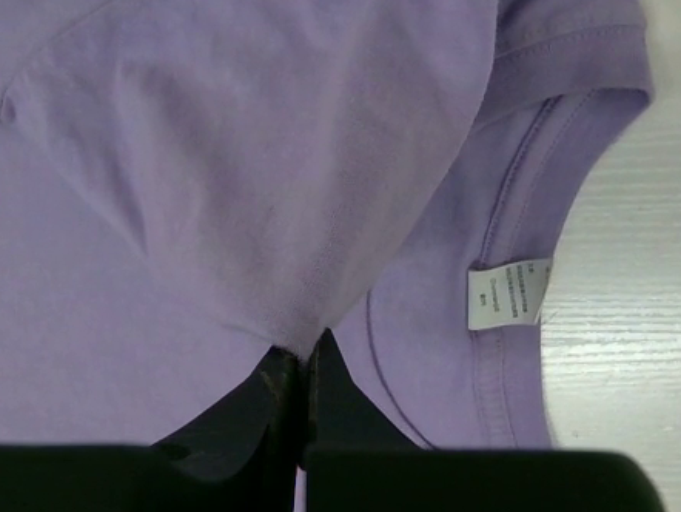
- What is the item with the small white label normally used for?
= It is a garment, normally worn on the body as clothing.
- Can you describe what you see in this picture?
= Your black gripper is pinching a fold of a light purple garment with a small white label, lying on a pale, wood-grained surface.
- Is pixel (489, 250) at less than 10 cm from the camera?
= No.
- The neck label at (510, 293) — depth, in cm?
= 23.6
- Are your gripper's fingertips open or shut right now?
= Shut, pinching the fabric
- Estimate the camera's range to pixel (336, 17). [cm]
= 20.3
- what's the gap in depth from pixel (378, 147) to the shirt at (134, 130)
[cm]
= 4.7
